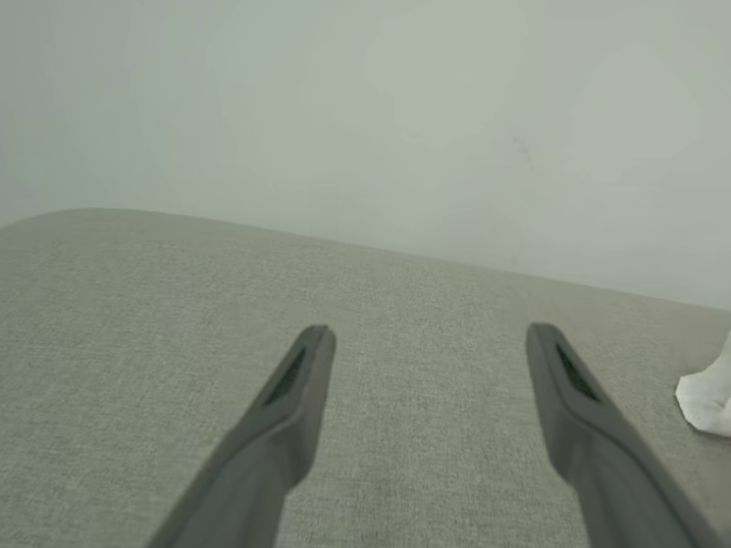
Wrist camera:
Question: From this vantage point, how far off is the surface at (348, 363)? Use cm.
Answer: 26.3 cm.

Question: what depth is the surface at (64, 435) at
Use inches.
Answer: 8.2 in.

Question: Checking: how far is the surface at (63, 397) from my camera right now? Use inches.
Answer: 8.9 in.

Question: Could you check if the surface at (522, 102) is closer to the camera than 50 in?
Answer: Yes.

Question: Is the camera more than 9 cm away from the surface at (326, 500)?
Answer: Yes.

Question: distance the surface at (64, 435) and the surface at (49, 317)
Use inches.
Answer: 3.7 in.

